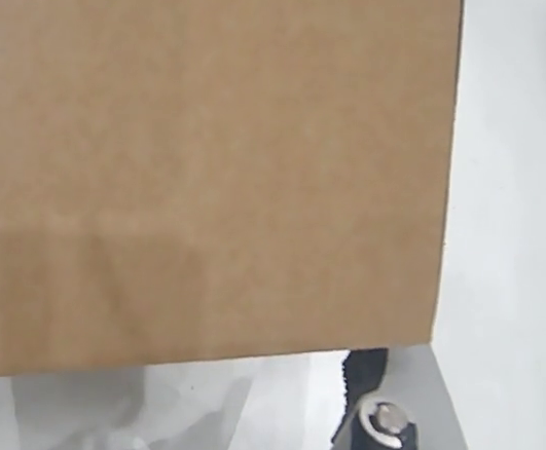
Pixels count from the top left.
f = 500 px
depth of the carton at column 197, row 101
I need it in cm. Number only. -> 7.3
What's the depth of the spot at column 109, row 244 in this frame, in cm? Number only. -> 6.6
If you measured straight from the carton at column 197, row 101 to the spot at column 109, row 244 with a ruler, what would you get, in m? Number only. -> 0.024
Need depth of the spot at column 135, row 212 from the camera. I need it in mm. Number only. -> 68
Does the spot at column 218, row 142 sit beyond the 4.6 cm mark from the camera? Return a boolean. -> True
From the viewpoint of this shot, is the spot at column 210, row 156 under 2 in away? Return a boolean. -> False
